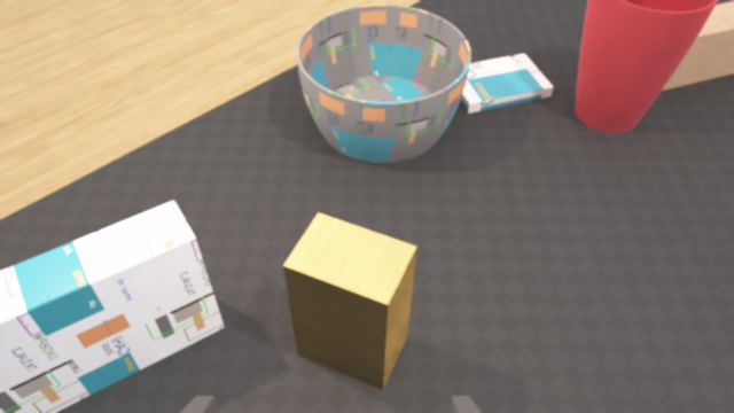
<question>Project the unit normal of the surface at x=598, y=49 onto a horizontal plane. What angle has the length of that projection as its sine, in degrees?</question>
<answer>83°.</answer>
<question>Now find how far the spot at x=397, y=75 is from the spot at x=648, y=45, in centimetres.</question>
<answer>23.6 cm.</answer>
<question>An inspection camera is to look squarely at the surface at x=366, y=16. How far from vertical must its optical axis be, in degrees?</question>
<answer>88°.</answer>
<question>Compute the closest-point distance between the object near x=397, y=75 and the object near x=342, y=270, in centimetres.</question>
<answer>14.0 cm.</answer>
